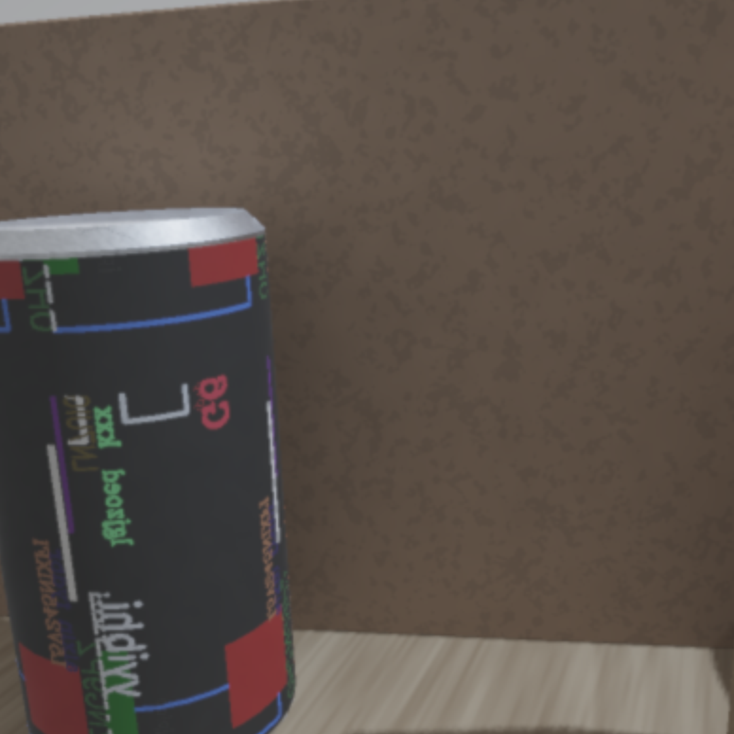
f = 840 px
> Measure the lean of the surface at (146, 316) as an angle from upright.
0 degrees
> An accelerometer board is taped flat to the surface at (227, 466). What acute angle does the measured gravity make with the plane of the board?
0 degrees
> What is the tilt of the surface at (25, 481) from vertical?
0 degrees
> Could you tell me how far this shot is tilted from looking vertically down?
76 degrees
